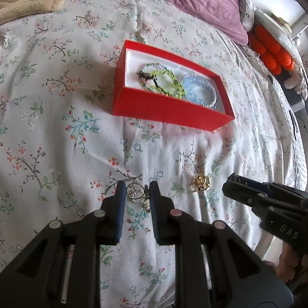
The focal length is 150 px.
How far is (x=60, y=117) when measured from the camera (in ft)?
0.461

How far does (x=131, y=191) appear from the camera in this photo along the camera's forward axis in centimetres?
16.4

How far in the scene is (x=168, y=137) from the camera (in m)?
0.199

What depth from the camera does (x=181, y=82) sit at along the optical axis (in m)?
0.191

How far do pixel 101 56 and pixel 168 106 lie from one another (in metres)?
0.141

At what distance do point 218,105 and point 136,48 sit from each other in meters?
0.154

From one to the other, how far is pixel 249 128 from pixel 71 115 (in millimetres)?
378

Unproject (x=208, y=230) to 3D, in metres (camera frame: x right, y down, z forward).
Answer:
(0.032, 0.044, 0.071)

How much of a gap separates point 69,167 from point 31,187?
53 millimetres

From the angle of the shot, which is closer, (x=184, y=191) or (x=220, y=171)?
(x=184, y=191)

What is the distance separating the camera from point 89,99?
159 mm

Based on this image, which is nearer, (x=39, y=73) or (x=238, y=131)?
(x=39, y=73)

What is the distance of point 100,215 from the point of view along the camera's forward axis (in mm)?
71

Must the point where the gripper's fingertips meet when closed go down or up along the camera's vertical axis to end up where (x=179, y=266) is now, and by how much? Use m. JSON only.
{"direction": "down", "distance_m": 0.018}

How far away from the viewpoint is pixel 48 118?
0.138m

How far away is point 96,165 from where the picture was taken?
0.497ft

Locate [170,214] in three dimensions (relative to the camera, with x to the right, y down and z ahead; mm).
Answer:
(10, 35, 80)

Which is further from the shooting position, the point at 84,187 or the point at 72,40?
the point at 72,40

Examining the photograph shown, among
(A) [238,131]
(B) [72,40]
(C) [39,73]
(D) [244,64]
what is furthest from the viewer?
(D) [244,64]

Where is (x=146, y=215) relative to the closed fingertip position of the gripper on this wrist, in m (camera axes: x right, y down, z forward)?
(0.007, 0.044, 0.035)

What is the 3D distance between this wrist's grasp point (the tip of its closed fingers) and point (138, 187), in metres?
0.039

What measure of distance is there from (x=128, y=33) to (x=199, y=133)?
247 mm

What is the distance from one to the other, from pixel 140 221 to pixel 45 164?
12.8 cm

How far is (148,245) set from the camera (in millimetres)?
154

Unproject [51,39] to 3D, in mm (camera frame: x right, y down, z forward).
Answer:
(-184, -216, 155)

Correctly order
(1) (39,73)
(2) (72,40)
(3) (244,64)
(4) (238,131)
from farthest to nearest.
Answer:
1. (3) (244,64)
2. (4) (238,131)
3. (2) (72,40)
4. (1) (39,73)

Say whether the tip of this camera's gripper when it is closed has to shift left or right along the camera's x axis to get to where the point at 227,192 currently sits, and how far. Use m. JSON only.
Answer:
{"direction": "right", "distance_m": 0.100}
